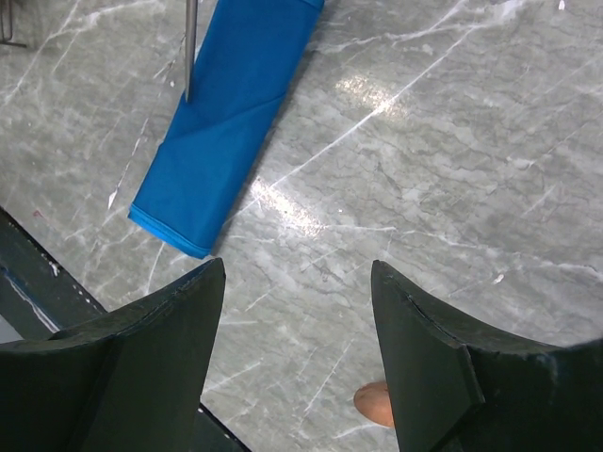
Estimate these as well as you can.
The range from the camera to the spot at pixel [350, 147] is 30 centimetres.
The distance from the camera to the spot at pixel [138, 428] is 8 centimetres.
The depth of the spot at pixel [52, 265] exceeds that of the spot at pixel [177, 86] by 9 centimetres.
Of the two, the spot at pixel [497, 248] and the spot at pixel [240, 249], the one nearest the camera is the spot at pixel [497, 248].
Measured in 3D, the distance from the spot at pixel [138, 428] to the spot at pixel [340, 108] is 26 centimetres.
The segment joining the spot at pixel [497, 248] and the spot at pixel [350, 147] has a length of 13 centimetres.
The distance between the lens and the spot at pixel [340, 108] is 30 centimetres.
